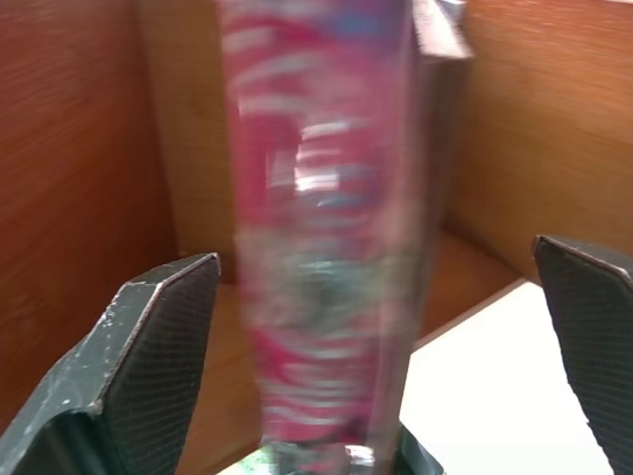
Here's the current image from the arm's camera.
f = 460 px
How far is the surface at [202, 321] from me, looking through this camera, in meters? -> 0.10 m.
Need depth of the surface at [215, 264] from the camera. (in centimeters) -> 11 cm.
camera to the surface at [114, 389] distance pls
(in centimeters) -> 6 cm.
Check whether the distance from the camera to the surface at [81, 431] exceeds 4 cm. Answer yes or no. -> Yes.
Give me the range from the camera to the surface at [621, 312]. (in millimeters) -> 71 mm.
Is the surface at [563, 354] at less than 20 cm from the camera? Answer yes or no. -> Yes.
